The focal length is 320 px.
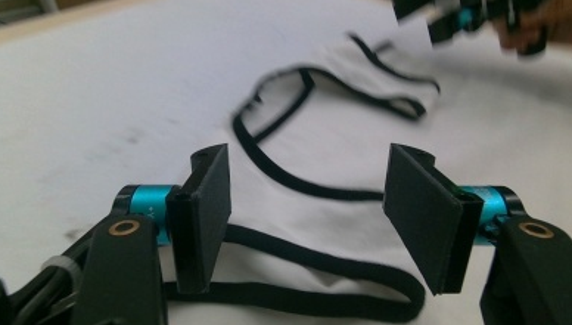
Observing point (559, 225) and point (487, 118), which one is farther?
point (487, 118)

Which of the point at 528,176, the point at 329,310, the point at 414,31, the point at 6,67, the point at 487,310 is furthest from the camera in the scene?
the point at 414,31

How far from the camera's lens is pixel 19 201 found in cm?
17.2

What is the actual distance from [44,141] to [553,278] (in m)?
0.26

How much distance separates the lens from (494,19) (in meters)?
0.28

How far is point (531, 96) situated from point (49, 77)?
0.44 meters

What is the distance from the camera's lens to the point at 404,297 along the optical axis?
6.00 inches

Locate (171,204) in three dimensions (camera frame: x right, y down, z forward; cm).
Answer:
(-2.6, 1.0, 7.3)

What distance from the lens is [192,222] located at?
0.07m

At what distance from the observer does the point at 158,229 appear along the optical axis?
0.252 ft

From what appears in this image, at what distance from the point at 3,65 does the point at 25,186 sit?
0.16m

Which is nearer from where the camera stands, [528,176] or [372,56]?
[528,176]

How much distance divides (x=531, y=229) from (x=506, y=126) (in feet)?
0.81

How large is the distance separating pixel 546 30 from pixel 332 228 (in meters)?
0.28

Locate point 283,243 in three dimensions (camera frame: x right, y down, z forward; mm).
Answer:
(-1, 42, 169)

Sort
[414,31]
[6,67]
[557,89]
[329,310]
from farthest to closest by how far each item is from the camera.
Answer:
[414,31]
[557,89]
[6,67]
[329,310]

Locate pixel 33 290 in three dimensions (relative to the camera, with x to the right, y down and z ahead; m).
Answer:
(-0.048, 0.024, 0.059)

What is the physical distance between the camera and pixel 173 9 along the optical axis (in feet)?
1.31

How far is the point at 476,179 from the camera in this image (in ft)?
0.72

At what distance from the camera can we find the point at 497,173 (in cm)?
22.6

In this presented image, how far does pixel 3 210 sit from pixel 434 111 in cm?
30.9

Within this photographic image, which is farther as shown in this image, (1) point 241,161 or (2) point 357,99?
(2) point 357,99

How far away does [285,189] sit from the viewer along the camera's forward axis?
197 millimetres
